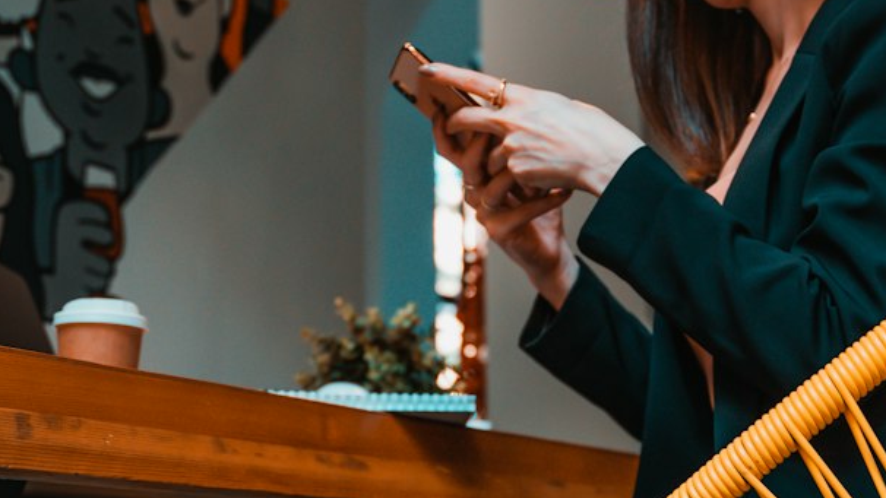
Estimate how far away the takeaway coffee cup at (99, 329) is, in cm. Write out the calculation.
Edge pixels: (52, 328), (146, 328)
Actual size ≈ 8.5 cm
Size in pixels = 146 − 52 = 94 px
Focal length ≈ 1560 px
Distance = focal length × actual size / size in pixels = 1560 × 8.5 / 94 = 141.1 cm
